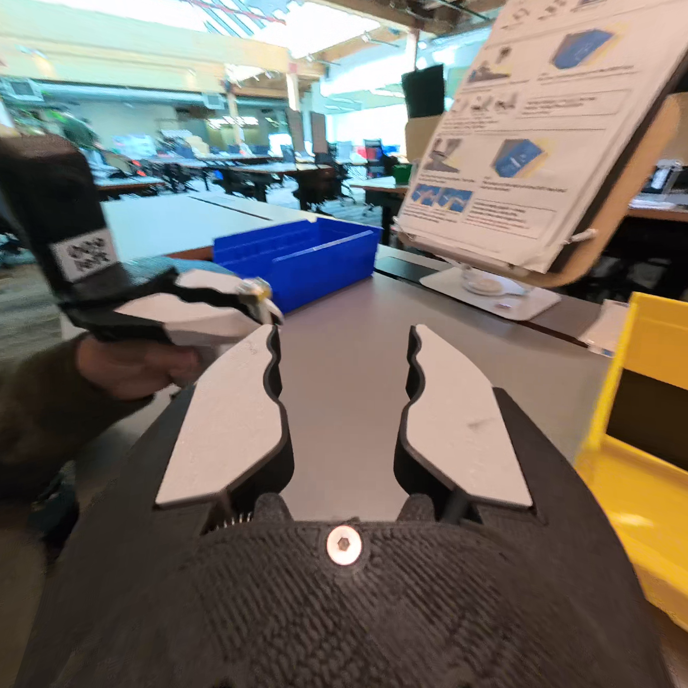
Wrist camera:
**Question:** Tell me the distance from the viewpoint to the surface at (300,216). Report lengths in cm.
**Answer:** 103.8 cm

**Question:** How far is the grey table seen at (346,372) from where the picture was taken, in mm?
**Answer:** 385 mm

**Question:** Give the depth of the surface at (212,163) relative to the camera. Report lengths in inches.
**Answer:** 175.4 in

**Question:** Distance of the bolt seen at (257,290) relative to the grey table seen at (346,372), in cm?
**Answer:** 24.2 cm

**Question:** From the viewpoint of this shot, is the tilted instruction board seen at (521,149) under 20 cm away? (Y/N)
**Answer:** N

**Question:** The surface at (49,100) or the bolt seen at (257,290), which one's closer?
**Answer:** The bolt seen at (257,290)

